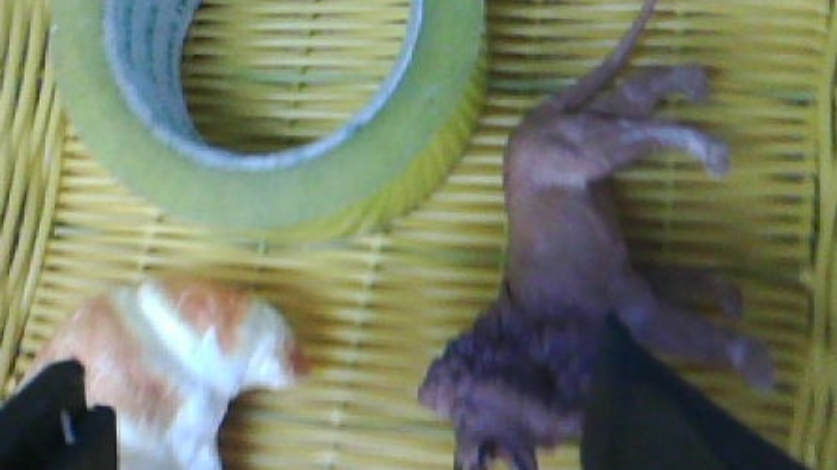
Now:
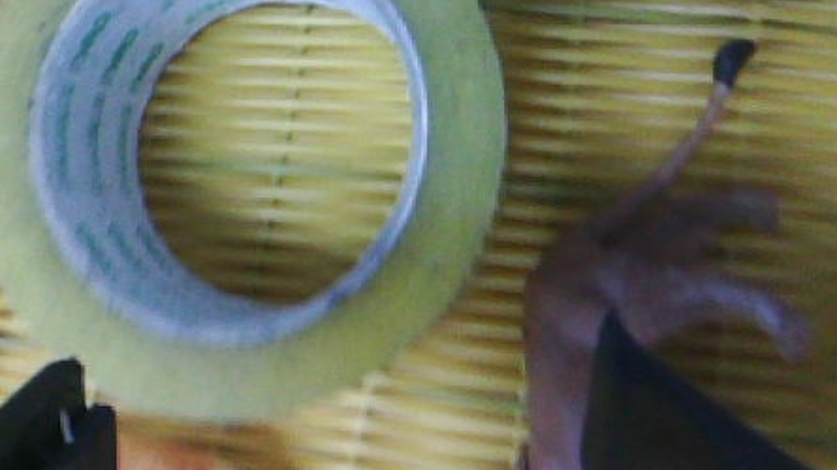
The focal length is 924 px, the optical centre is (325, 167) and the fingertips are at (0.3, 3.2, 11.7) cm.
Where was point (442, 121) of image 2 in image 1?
out of view
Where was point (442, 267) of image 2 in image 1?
[436, 100]
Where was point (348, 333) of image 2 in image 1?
[363, 154]
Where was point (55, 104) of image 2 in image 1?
out of view
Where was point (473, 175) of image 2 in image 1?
[459, 28]
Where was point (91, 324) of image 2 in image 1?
[154, 161]
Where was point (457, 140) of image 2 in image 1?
[447, 2]
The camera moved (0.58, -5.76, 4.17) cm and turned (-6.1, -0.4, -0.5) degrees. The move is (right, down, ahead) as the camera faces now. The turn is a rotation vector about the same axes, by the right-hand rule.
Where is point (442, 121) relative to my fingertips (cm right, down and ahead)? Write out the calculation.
Same point in image 1: out of view, so can't triangulate
Depth by eye ≈ 17.6 cm
Right of the camera = (x - centre x) × depth / focal length = (442 - 325) × 17.6 / 924 = 2.2 cm
Down from the camera = (y - centre y) × depth / focal length = (121 - 167) × 17.6 / 924 = -0.9 cm
Offset = (right, down, depth) - fingertips = (2.2, -0.9, 17.6) - (0.3, 3.2, 11.7) = (1.9, -4.1, 5.9) cm
Between the fingers? no
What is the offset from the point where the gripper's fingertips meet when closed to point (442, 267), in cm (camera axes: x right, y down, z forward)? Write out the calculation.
Same point in image 1: (436, 100)
Lens distortion: small
With the camera's turn undone = (436, 100) rotated by (6.1, 0.4, 0.5) degrees = (445, 1)
Disparity in y = 1 - 267 = -266 px
Pixels from centre = 1 - 167 = -166 px
Depth = (focal length × move down - pixels from centre × move ahead) / disparity = (924 × (-5.76) - (-166) × 4.17) / (-266) = (-5322.24 - (-692.22)) / (-266) = -4630.02 / (-266) = 17.4 cm
Right of the camera = (x - centre x) × depth / focal length = (442 - 325) × 17.4 / 924 = 2.2 cm
Down from the camera = (y - centre y) × depth / focal length = (267 - 167) × 17.4 / 924 = 1.9 cm
Offset = (right, down, depth) - fingertips = (2.2, 1.9, 17.4) - (0.3, 3.2, 11.7) = (1.9, -1.3, 5.7) cm
Between the fingers? no
